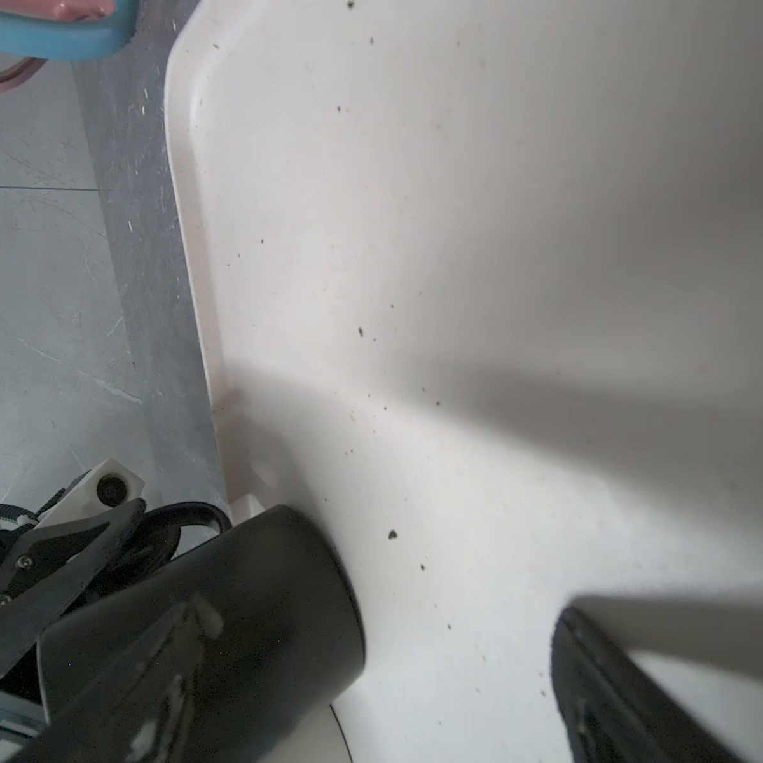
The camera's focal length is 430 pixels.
**Question:** Tell me the sideways offset of the black mug at (x=255, y=595) relative to the end effector. [m] No need to be exact.
**Answer:** left: 0.04

**Question:** What distance along the pointing axis separates the jaws from the black mug at (x=255, y=595) (m)? No need to be exact. Just the number.
**Answer:** 0.05

